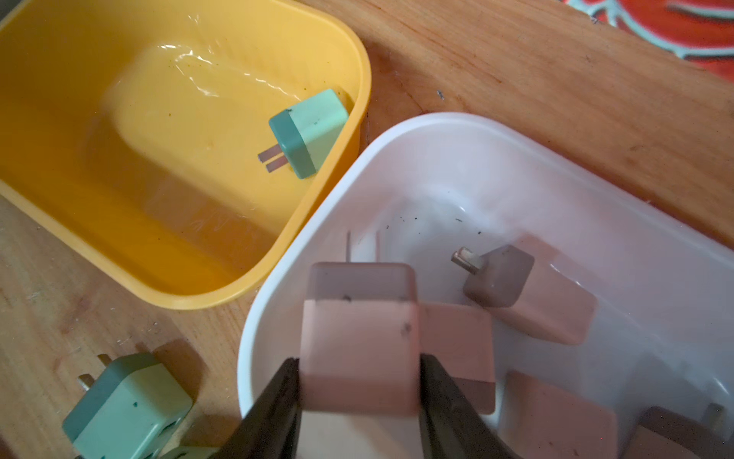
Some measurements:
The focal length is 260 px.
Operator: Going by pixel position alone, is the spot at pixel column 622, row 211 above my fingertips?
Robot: Yes.
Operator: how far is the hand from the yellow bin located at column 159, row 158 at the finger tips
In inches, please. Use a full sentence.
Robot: The separation between the fingertips and the yellow bin located at column 159, row 158 measures 8.7 inches.
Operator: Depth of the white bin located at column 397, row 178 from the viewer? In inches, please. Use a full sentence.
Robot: The distance from the camera to the white bin located at column 397, row 178 is 6.1 inches.
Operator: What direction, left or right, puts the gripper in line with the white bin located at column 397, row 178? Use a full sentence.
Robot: Relative to my fingers, the white bin located at column 397, row 178 is on my right.
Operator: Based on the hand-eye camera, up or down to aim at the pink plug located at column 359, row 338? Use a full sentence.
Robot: Going by the hand-eye camera, the hand must shift toward the pink plug located at column 359, row 338 up.
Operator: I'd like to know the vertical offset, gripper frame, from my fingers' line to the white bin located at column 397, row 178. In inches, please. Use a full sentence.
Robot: In the gripper frame, the vertical correction needed to align with the white bin located at column 397, row 178 is 1.6 inches up.
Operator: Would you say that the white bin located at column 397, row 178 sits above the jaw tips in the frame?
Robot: Yes.
